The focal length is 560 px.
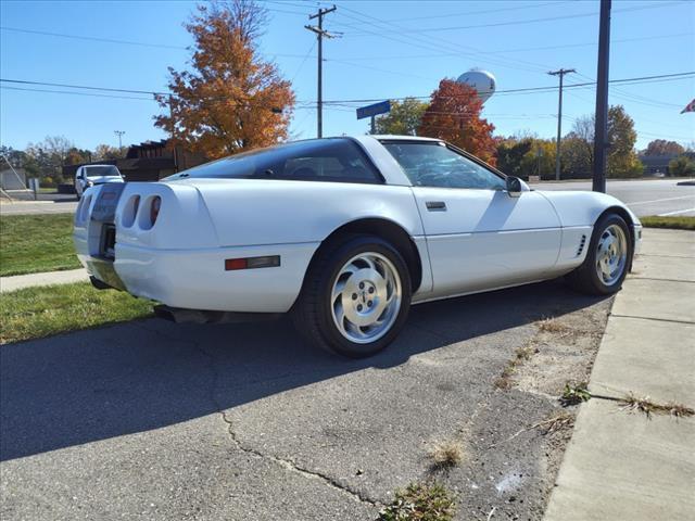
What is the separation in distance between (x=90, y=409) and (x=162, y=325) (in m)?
1.64

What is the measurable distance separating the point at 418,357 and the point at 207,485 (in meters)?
1.66

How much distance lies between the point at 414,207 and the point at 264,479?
202cm

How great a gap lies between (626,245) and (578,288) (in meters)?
0.65

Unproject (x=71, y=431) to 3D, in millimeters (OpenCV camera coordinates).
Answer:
(-1295, 802, 2625)

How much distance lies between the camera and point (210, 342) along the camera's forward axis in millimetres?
3926

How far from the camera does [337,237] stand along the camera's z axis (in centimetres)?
331

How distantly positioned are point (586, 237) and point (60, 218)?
11.9 m

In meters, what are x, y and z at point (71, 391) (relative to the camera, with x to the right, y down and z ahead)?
(-1.55, 0.73, 3.14)

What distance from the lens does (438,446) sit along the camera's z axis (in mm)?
2291

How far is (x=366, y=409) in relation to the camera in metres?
2.71

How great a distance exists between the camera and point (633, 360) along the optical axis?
3184 mm

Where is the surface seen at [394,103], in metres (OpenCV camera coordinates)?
(6.22, -20.68, 73.81)

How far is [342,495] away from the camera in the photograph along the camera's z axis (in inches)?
78.7

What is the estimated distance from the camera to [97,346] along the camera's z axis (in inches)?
157

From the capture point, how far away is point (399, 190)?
3.60m

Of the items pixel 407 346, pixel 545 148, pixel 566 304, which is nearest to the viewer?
pixel 407 346

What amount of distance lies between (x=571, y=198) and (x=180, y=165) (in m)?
38.5

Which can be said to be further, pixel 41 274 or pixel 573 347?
pixel 41 274

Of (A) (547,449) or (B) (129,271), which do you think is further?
(B) (129,271)

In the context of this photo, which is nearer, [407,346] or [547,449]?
[547,449]

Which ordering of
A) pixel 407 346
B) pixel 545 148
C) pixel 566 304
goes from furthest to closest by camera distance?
pixel 545 148 > pixel 566 304 > pixel 407 346

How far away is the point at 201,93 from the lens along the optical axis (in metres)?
23.5
